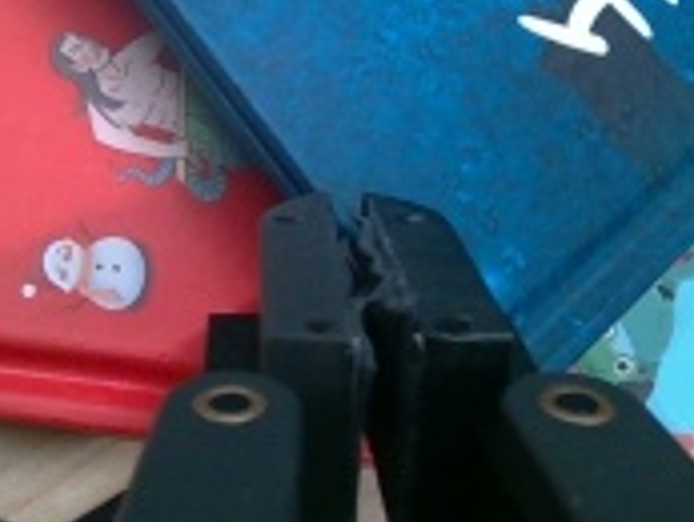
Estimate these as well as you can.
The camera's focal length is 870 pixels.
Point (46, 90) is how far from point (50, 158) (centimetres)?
1 cm
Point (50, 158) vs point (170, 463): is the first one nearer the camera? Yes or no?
No
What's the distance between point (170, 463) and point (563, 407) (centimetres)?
3 cm
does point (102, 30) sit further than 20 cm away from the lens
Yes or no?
No
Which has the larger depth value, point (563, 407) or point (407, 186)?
Point (407, 186)
